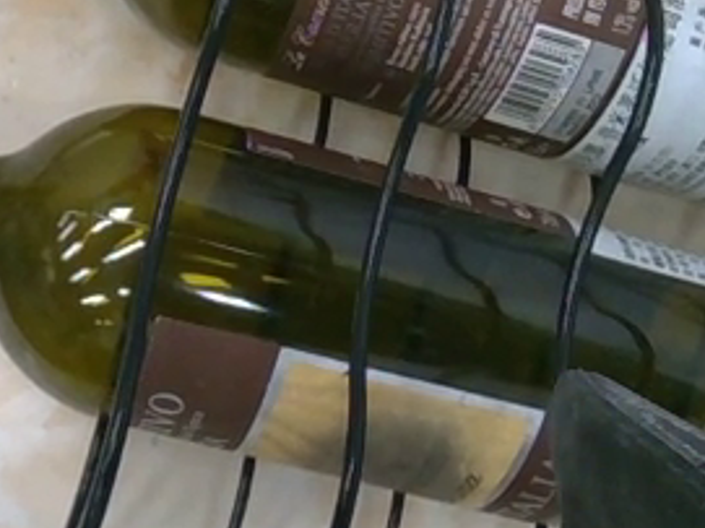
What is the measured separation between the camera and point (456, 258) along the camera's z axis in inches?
10.01

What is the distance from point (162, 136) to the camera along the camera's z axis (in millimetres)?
245

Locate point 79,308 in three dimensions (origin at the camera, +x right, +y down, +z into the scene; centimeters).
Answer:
(-5.8, 0.9, 23.4)

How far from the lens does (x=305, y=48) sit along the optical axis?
0.265 m

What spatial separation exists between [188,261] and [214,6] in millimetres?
63

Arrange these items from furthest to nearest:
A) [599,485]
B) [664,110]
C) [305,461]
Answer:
[664,110] → [305,461] → [599,485]

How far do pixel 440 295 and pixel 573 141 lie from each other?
6.2 cm

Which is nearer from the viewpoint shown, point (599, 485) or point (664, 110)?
point (599, 485)

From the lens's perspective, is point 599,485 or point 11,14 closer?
point 599,485

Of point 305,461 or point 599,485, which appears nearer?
point 599,485

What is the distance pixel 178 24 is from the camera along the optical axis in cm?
26.6

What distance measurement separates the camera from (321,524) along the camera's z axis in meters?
0.312

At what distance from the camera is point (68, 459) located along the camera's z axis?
298mm

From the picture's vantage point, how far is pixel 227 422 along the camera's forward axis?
0.242 m

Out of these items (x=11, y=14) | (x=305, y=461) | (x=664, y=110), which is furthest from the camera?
(x=11, y=14)

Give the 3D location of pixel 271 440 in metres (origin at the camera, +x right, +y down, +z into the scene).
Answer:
(-0.018, 0.039, 0.246)

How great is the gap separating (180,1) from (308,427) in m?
0.103

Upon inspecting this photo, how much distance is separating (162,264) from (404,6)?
0.265ft

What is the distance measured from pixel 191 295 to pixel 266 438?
3.6 centimetres

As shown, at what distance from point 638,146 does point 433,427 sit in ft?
0.299

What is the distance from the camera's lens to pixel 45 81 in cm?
31.0

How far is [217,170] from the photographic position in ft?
0.803

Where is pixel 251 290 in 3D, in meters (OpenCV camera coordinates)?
(-0.022, 0.005, 0.238)
